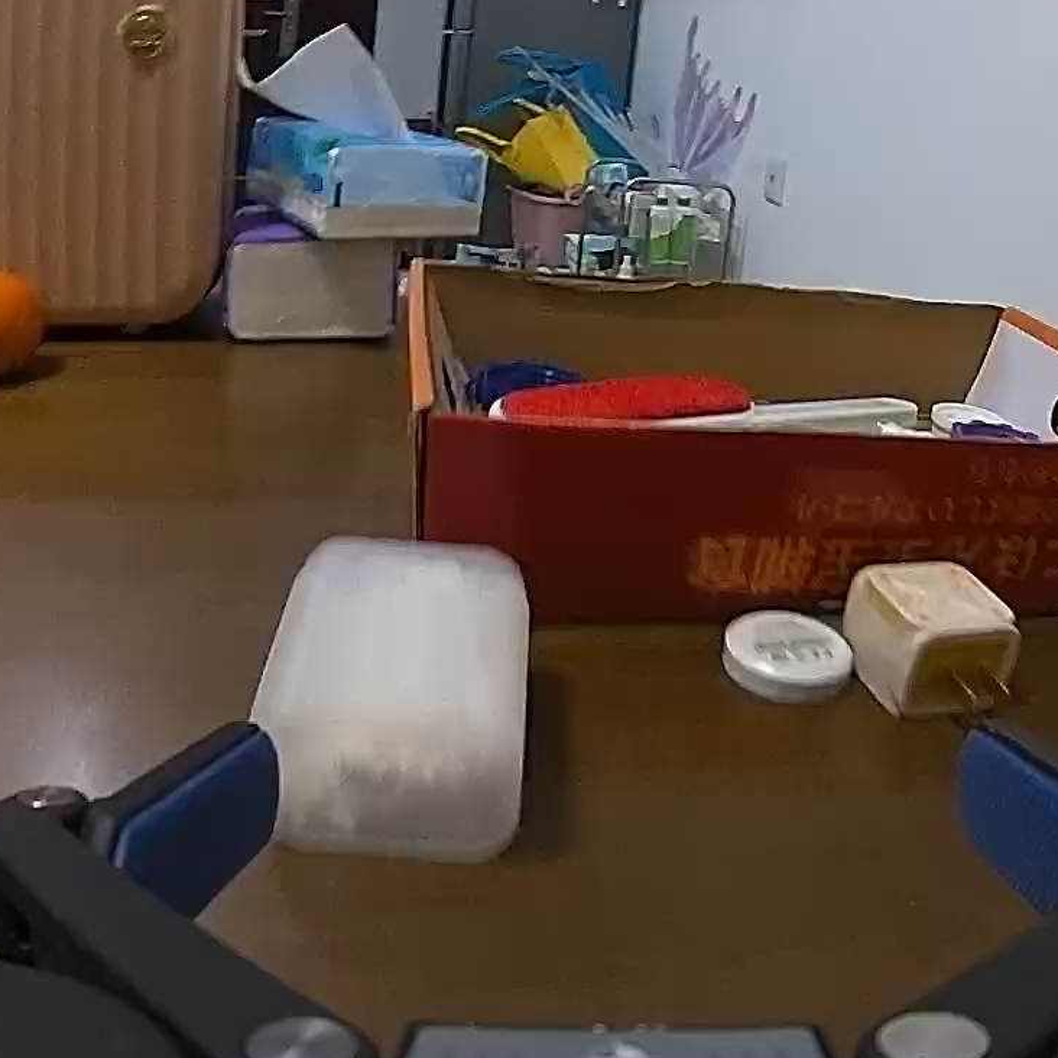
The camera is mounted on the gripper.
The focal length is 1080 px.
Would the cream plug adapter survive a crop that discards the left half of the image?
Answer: yes
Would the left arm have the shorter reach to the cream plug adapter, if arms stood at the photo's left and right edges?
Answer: no
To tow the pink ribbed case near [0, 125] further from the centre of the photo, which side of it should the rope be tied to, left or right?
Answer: left
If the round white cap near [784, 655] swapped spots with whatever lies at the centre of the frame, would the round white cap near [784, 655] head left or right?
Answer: left
